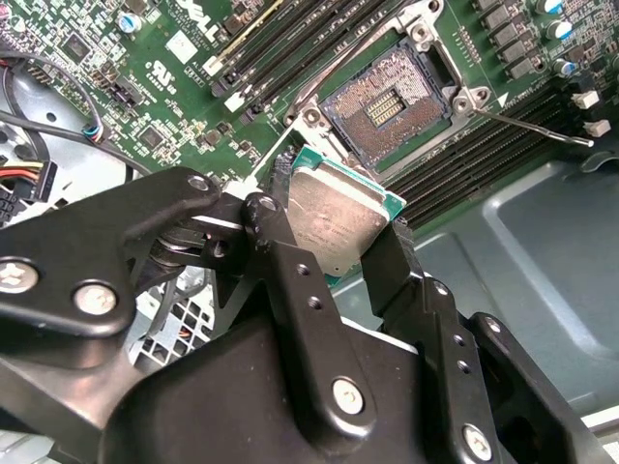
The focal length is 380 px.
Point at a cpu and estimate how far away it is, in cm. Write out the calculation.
Pixel: (333, 222)
Edge pixels: (290, 174), (370, 244)
Size in pixels = sqrt((370 - 290)^2 + (244 - 174)^2) = 106 px
Real size ≈ 4.2 cm
Distance = focal length * real size / size in pixels = 380 * 4.2 / 106 = 15.1 cm
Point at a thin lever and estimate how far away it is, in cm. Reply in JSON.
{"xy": [533, 126], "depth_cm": 18.3}
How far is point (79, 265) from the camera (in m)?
0.066
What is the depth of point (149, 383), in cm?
5.8
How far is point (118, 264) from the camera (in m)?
0.070
